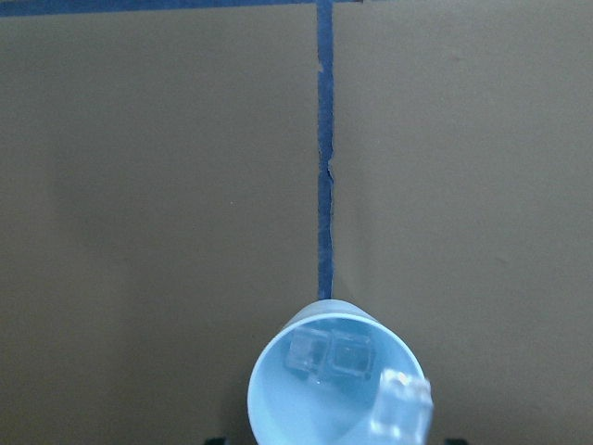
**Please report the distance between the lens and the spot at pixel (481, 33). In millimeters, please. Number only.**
256

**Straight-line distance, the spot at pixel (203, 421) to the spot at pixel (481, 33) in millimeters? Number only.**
294

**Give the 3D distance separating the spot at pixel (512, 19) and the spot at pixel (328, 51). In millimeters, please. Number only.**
111

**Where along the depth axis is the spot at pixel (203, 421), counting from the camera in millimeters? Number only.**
271

